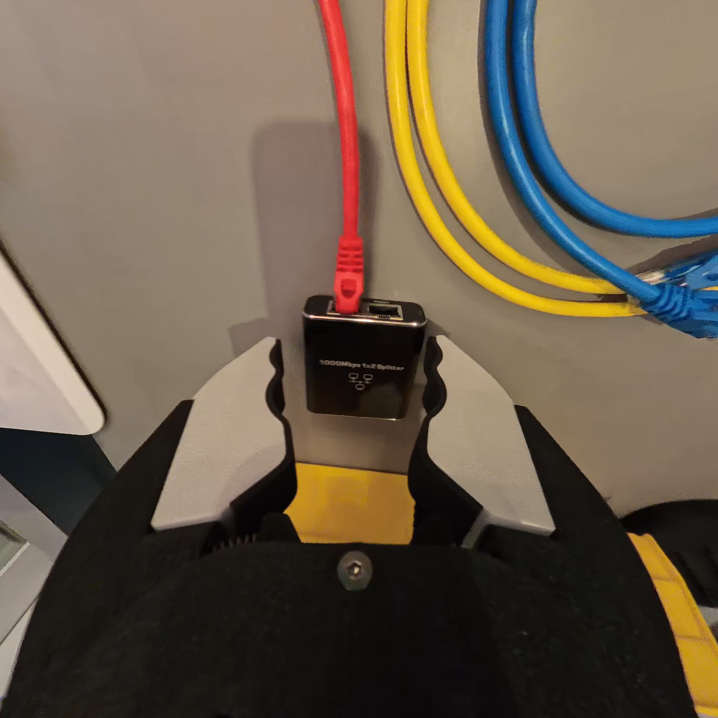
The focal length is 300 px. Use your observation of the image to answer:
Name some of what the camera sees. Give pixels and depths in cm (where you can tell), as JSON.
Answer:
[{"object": "small black box switch", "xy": [359, 365], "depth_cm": 13.7}, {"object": "red cord", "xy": [346, 155]}]

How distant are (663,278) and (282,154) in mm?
149

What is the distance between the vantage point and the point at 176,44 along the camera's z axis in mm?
96

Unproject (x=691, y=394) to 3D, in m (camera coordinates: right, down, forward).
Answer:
(0.172, 0.019, 0.156)

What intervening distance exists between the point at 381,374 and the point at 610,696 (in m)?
0.109

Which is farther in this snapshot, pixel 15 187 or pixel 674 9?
pixel 15 187

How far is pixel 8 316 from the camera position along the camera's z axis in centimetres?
15.8

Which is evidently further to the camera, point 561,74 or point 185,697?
point 561,74

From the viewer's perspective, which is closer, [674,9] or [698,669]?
[674,9]

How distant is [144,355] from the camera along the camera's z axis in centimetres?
17.2

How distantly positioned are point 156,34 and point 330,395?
141mm

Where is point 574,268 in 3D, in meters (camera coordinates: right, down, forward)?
(0.090, -0.038, 0.125)

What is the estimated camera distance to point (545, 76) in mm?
93

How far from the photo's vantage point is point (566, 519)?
0.061 meters

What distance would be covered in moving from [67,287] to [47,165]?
56 mm

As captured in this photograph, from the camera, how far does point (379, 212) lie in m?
0.120

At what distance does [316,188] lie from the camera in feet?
0.383

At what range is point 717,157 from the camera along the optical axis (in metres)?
0.101
